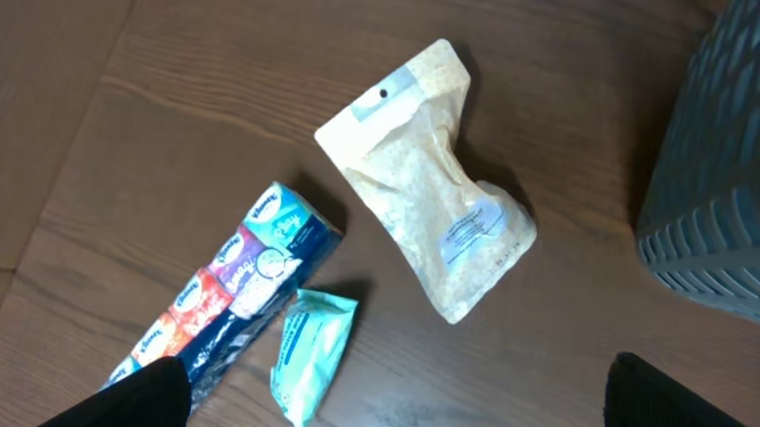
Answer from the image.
left/right shift for the colourful tissue pack located at x=239, y=289 (cm; positive means right) ... -11.2
the teal packet located at x=318, y=316 lateral side ... left
the beige pouch located at x=460, y=228 left-right offset (cm; count right as positive) ... 8.0
fingertips to the colourful tissue pack located at x=239, y=289 along approach axis (cm) ... 25.0
